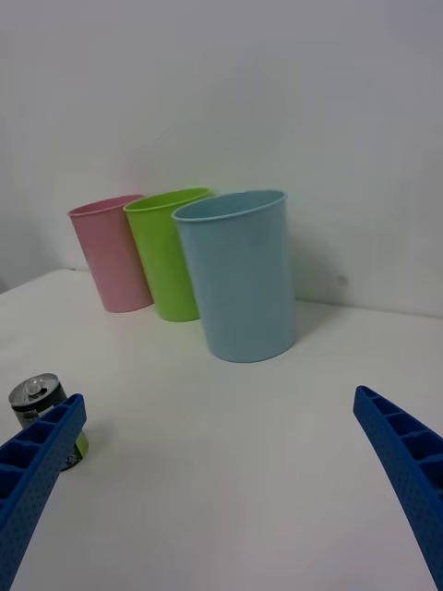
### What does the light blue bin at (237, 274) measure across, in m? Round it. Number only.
0.15

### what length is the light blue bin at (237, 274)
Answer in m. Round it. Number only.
0.27

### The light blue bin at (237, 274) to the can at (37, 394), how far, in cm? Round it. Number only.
27

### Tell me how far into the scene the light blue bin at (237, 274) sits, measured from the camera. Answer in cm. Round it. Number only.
48

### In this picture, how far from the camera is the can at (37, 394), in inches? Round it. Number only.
15

